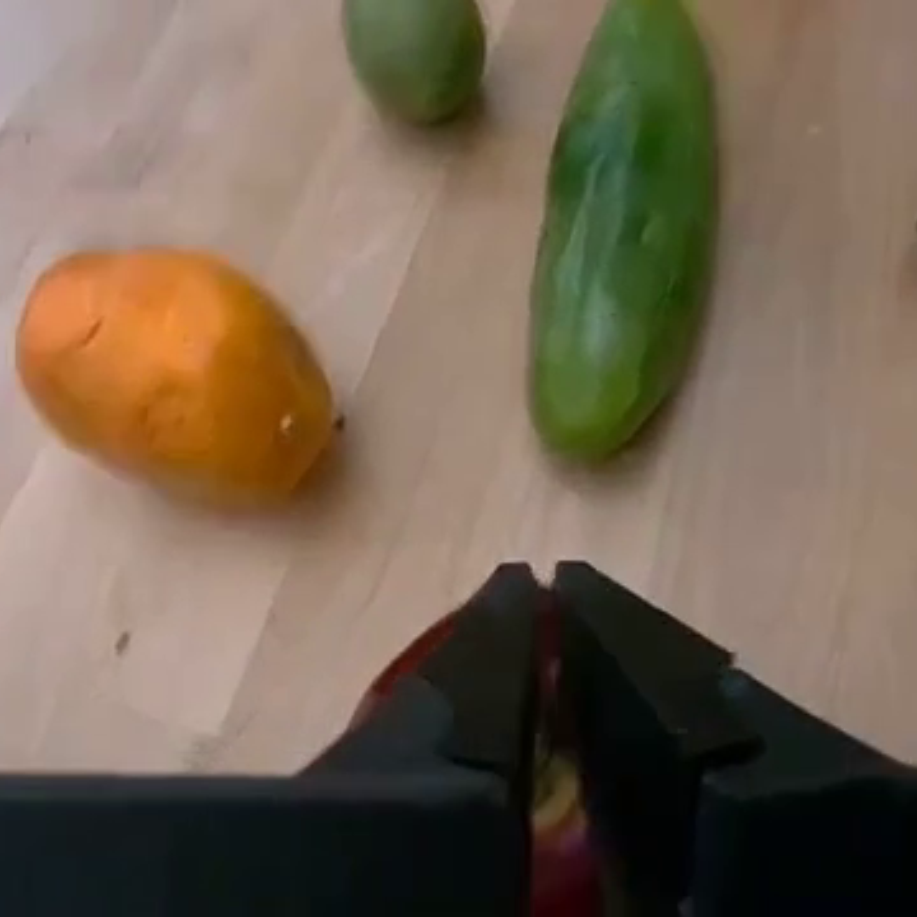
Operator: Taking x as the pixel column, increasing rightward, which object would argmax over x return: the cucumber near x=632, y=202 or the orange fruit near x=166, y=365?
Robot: the cucumber
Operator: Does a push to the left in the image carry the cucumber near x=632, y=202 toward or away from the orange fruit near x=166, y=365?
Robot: toward
